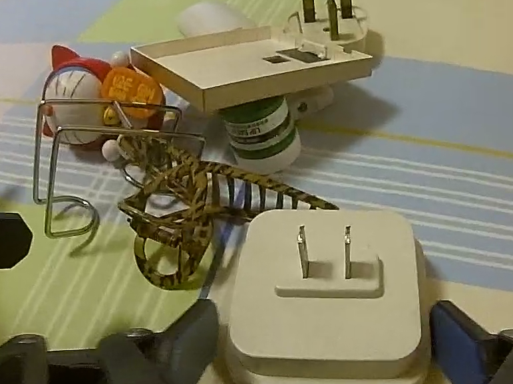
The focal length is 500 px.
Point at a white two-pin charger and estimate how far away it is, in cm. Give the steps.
Position in the image: (325, 303)
Edges: (228, 299), (427, 314)
Size in pixels = √((427 - 228)² + (314 - 299)²) = 200 px
True size ≈ 5.9 cm
Distance from the camera = focal length × true size / size in pixels = 500 × 5.9 / 200 = 14.8 cm
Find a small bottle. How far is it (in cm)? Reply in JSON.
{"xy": [261, 130], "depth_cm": 21.1}
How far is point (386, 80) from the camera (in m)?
0.269
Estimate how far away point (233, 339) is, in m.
0.138
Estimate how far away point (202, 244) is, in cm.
18.3
